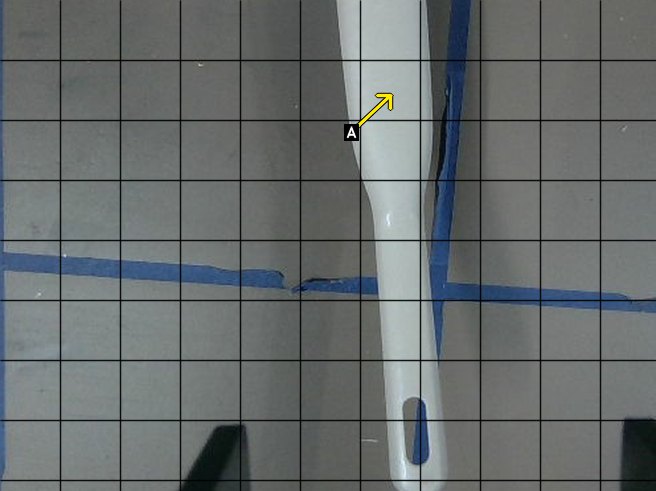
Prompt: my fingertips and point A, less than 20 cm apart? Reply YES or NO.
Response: YES

